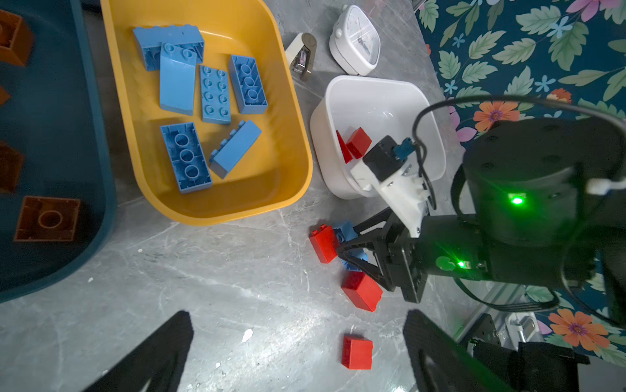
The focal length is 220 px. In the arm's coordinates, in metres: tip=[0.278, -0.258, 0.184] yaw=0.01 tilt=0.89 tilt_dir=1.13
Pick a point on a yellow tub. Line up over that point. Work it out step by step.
Yellow tub: at (217, 217)
Spot straight below the gripper: (229, 291)
Error right in the image ≈ -0.029 m
Error up in the image ≈ 0.060 m
Image right, in the arm's axes = (cos(yaw), sin(yaw)) = (cos(0.01), sin(0.01)) = (1.000, 0.010)
Image up, in the arm's axes = (-sin(yaw), cos(yaw)) = (-0.010, 1.000)
Move = error right × image right + error up × image up = -0.029 × (1.000, 0.010) + 0.060 × (-0.010, 1.000) = (-0.030, 0.060) m
New position = tip + move = (0.278, -0.258) + (-0.030, 0.060) = (0.248, -0.198) m
Length of the move = √((-0.030)² + 0.060²) = 0.067 m
Lined up before moving (within 0.02 m)? 0.067 ≥ 0.02, so no
